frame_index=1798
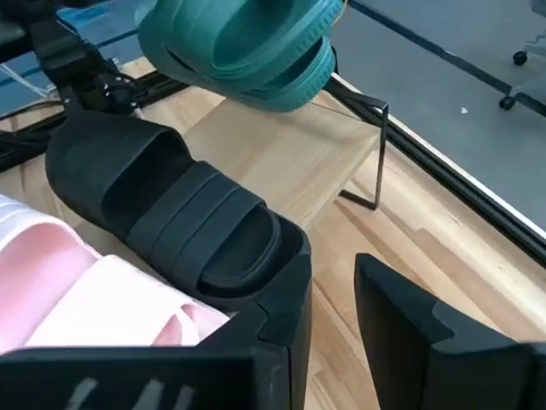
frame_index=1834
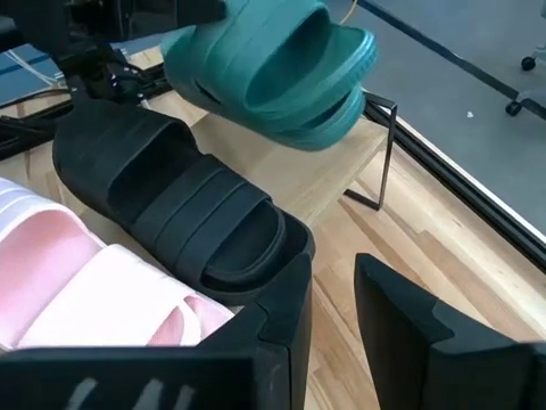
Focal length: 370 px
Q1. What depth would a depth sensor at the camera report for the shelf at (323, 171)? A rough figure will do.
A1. About 37 centimetres.

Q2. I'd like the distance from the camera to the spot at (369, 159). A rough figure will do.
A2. It's roughly 38 centimetres from the lens.

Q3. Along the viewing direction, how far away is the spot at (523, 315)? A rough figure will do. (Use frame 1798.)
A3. It's 39 centimetres away.

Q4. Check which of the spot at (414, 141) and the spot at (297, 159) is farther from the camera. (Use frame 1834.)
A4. The spot at (414, 141) is more distant.

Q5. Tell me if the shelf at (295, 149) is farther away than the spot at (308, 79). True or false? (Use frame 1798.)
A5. True.

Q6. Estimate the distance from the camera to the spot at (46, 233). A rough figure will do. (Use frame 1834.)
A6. That's 28 centimetres.

